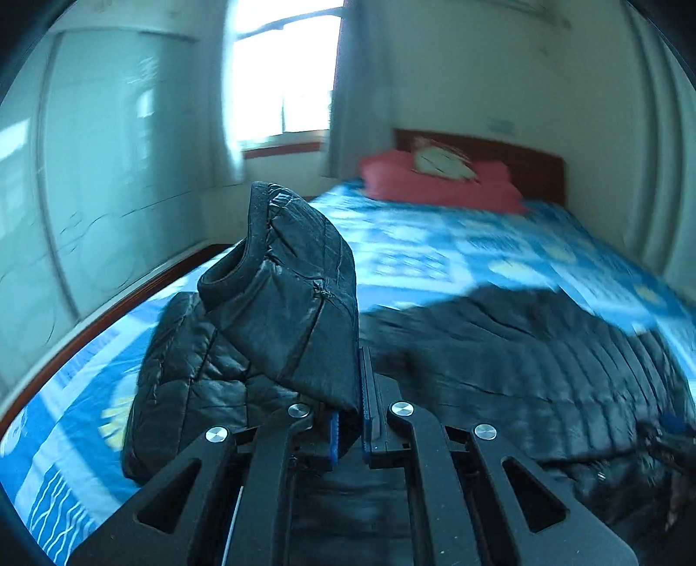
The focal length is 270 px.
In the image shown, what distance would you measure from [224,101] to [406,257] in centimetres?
188.6

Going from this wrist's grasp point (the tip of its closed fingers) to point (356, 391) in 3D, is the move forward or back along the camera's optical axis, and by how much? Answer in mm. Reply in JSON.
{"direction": "back", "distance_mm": 49}

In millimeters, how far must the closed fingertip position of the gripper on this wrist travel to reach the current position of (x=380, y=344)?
164

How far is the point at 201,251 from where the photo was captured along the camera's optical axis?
208.7cm

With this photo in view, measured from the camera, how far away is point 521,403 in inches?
8.10

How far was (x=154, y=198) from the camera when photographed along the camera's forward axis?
1.523m

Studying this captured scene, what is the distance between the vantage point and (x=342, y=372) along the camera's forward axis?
8.0 centimetres

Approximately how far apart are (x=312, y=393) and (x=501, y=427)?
8.13 inches

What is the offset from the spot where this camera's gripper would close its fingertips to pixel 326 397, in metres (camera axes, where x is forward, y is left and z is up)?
(-0.057, 0.007, 0.004)

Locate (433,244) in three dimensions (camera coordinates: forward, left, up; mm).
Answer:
(646, -205, 117)

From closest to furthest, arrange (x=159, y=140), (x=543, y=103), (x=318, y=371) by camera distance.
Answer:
(x=318, y=371)
(x=543, y=103)
(x=159, y=140)

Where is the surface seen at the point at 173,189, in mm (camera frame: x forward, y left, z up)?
(1684, 1453, 827)

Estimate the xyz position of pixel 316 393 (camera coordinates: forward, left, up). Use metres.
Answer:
(0.072, 0.010, -0.030)

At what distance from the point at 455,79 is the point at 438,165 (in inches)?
29.31

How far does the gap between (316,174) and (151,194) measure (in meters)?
1.291

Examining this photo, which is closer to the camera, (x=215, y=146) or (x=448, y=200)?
(x=448, y=200)

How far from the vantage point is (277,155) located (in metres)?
1.697

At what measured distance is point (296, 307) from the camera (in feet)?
0.264

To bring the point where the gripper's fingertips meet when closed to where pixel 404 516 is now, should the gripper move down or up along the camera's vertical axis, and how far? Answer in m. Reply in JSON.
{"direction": "down", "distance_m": 0.117}

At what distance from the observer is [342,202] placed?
111.8cm

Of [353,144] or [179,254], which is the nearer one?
[353,144]

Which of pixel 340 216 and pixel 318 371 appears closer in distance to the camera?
pixel 318 371

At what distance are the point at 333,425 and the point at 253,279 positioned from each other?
49 mm

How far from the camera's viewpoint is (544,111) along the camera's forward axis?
3.521ft

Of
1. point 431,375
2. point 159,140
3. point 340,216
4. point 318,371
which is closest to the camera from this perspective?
point 318,371

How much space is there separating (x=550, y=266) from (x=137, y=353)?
2.775 ft

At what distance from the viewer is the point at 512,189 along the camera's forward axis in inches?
44.19
